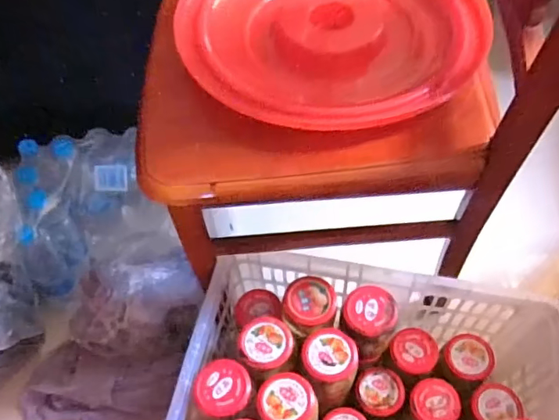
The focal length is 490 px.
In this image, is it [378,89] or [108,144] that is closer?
[378,89]

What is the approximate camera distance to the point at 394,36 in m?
0.643

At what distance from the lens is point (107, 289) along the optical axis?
71.6 cm

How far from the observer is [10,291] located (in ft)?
2.405

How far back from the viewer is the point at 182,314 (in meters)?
0.777

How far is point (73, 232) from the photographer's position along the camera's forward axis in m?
0.864

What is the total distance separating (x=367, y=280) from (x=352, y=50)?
11.68 inches

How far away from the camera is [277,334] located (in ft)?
2.078

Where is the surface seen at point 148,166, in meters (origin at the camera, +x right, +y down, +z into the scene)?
(-0.146, -0.045, 0.560)

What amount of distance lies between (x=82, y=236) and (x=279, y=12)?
50.2 cm

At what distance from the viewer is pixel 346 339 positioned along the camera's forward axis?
62.1 centimetres

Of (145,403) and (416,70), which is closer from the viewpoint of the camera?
(416,70)

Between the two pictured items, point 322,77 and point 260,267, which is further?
point 260,267

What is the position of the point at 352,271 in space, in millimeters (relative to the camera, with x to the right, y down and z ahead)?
(103, 89, 676)

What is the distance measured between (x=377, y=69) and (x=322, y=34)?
0.301 feet

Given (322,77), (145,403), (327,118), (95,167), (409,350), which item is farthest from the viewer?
(95,167)

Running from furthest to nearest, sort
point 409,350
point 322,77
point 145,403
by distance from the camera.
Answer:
point 145,403 > point 409,350 > point 322,77

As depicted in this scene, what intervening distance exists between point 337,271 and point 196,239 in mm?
200

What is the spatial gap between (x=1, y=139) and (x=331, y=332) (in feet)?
2.730

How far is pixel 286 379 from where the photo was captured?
1.963ft

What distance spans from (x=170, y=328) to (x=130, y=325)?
0.109m

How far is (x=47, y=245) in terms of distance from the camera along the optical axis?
2.722 ft

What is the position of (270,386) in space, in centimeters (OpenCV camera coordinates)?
(-1.0, 22.5, 59.3)
